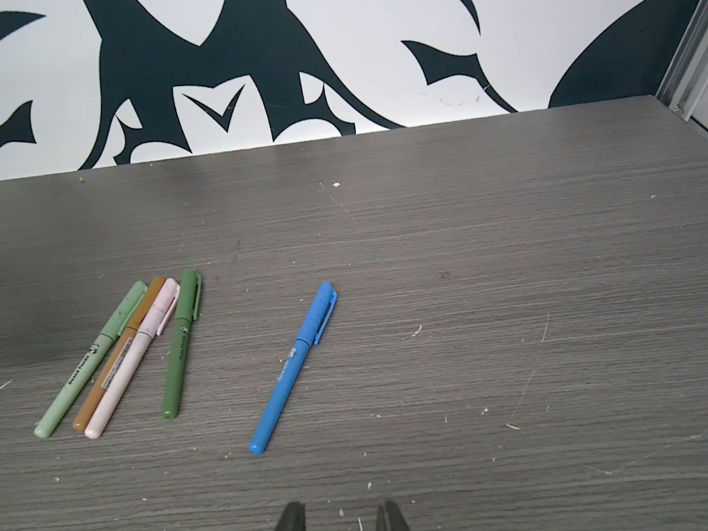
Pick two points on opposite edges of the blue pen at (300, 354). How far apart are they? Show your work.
Actual size ≈ 13.5 cm
Edges: (256, 454), (332, 285)
Apparent size = √((332 - 256)² + (454 - 285)²) = 185 px
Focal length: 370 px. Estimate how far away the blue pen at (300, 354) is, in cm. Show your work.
Depth = focal length · actual size / apparent size = 370 · 13.5 / 185 = 27.0 cm
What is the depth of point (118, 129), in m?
0.526
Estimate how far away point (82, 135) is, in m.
0.533
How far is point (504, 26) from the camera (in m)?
0.440
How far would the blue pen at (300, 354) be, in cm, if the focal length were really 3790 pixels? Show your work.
Depth = focal length · actual size / apparent size = 3790 · 13.5 / 185 = 276.6 cm
